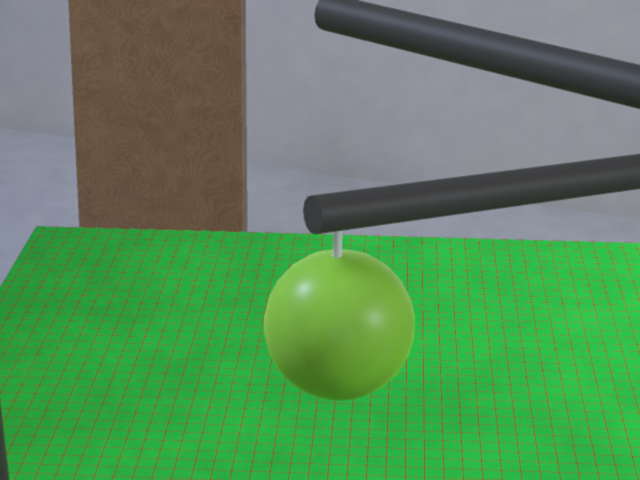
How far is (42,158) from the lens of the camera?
4.014 meters

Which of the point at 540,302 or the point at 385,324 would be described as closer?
the point at 385,324

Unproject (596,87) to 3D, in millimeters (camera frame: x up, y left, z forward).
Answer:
(48, -88, 522)

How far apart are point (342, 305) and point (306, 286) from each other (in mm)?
12

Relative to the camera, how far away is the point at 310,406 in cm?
85.2

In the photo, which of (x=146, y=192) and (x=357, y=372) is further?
(x=146, y=192)

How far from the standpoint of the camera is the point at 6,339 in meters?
0.924

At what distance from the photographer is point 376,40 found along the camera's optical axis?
22.92 inches

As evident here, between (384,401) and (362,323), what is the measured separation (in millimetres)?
417

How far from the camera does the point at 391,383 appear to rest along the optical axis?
2.878ft

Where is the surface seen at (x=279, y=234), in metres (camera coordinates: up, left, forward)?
(0.004, 0.027, 1.079)

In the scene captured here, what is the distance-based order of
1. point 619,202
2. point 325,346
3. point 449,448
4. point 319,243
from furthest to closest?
point 619,202 > point 319,243 > point 449,448 > point 325,346

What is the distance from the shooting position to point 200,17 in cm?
181.4

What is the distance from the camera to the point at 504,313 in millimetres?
964

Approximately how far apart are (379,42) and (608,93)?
0.318 ft

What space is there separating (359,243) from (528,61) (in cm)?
53.3

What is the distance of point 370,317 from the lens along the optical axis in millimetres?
447
